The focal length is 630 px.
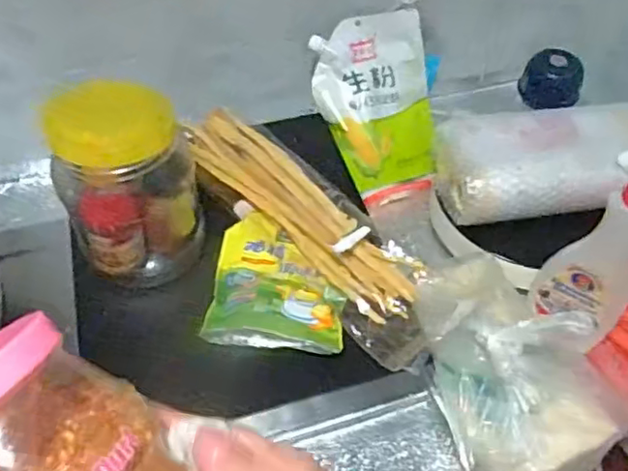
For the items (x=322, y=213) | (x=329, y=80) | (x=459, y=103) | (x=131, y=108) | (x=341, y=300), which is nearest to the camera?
(x=131, y=108)

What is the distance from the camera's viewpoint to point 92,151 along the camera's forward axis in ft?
1.911

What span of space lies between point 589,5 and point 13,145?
81.0 centimetres

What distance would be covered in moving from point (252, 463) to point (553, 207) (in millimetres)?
569

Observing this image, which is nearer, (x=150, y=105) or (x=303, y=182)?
(x=150, y=105)

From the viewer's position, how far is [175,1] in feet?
2.566

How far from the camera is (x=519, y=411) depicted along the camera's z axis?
1.932 ft

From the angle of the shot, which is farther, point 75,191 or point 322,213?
point 322,213

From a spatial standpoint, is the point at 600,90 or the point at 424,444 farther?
the point at 600,90

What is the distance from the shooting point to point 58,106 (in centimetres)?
55.8

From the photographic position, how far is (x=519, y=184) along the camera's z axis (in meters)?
0.716

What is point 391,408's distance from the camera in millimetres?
679

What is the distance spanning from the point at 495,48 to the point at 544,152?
27.7 cm

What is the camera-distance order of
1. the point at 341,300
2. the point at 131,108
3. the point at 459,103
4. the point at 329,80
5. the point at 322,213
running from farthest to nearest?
the point at 459,103 → the point at 329,80 → the point at 322,213 → the point at 341,300 → the point at 131,108

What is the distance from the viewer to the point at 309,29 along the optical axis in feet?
2.666

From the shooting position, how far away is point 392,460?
0.657m

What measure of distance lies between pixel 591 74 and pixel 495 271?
34.7 cm

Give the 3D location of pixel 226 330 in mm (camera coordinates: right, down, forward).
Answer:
(-86, 94, 622)

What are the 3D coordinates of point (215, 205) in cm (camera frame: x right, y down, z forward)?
(-11.6, -3.5, 73.9)

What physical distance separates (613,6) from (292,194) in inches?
19.02

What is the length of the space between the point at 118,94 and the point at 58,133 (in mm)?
65

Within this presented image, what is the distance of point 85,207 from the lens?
2.011 feet

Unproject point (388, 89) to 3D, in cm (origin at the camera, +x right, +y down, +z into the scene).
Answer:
(10.0, -19.5, 83.6)
